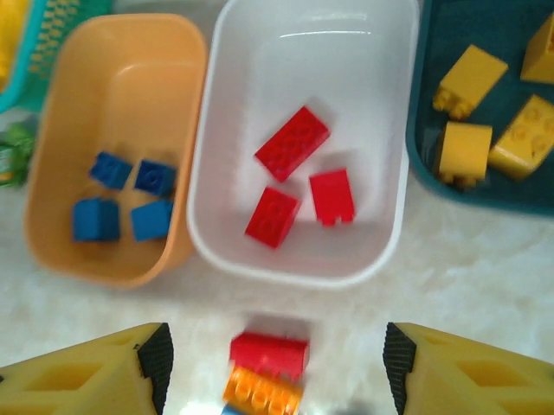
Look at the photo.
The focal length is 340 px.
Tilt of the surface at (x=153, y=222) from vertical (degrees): 89 deg
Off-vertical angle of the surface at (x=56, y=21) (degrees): 14 deg
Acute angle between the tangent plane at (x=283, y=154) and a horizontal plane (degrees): 7 deg
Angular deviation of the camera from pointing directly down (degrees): 16 deg
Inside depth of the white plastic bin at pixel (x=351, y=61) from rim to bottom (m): 0.06 metres
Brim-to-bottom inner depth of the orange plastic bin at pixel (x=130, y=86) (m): 0.06 metres
